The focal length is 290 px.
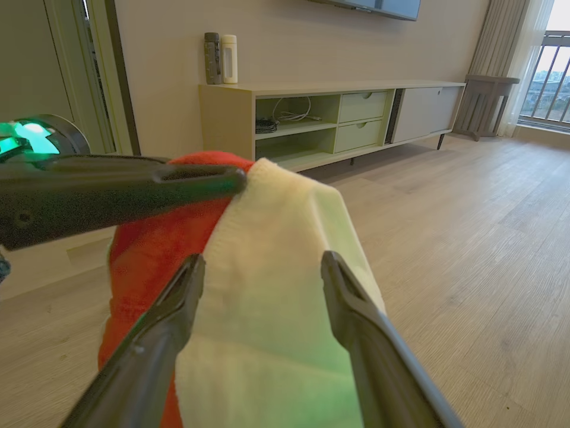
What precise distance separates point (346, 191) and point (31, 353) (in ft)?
4.751

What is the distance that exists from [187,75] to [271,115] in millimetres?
446

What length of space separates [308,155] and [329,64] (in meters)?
0.705

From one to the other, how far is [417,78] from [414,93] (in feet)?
2.849

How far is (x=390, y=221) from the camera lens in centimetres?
136.4

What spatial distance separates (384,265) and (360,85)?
0.936 metres

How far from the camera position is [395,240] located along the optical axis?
122.0 centimetres

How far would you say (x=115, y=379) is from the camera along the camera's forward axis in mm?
59

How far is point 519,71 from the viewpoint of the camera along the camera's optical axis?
2.973 meters

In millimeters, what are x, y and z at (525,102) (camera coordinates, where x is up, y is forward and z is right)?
(1186, 3272, 2558)

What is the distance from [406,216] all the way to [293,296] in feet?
4.667

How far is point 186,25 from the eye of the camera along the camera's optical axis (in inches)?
48.86

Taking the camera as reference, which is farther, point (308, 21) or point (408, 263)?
point (308, 21)

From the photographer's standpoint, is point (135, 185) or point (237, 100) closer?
point (135, 185)

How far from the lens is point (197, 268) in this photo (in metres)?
0.095

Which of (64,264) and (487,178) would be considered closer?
(64,264)

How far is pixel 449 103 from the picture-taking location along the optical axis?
230.2 centimetres

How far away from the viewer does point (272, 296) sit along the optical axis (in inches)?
4.37

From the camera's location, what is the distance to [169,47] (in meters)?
1.229

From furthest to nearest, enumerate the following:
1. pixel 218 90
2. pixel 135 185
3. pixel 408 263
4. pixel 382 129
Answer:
1. pixel 382 129
2. pixel 218 90
3. pixel 408 263
4. pixel 135 185

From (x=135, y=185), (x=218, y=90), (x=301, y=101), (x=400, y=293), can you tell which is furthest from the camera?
(x=301, y=101)

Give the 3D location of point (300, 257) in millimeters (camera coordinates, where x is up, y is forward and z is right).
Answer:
(-17, 115, 6)

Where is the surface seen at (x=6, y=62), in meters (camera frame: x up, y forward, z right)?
(0.660, 1.137, -1.204)
